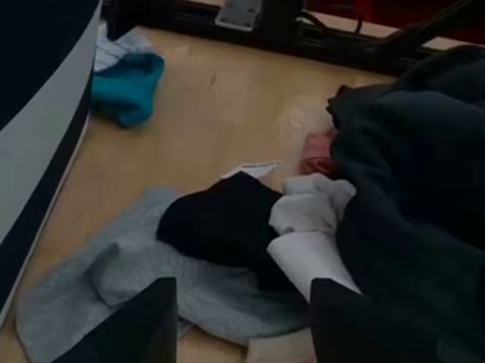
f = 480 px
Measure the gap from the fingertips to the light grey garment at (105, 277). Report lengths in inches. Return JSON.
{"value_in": 8.0}
